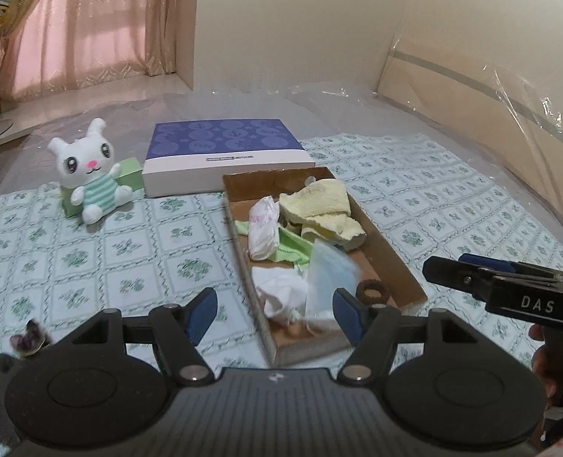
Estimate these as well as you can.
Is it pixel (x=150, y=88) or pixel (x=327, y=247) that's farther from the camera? Pixel (x=150, y=88).
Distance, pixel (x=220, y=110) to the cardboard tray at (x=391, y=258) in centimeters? Roughly 81.9 cm.
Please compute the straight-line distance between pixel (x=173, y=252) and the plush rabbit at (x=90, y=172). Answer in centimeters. Roughly 21.5 cm.
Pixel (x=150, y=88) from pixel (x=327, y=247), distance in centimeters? Roughly 138.3 cm.
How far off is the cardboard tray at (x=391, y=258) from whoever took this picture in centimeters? Roughly 39.1 cm.
